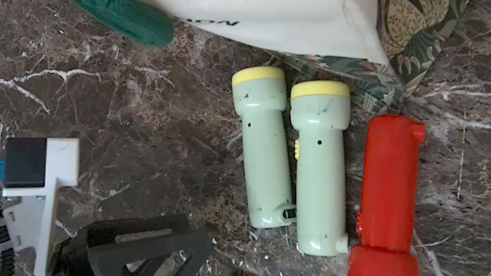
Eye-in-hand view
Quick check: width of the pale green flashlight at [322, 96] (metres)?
Just about 0.034 m.
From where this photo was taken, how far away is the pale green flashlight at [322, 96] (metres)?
Roughly 0.301 m from the viewpoint.
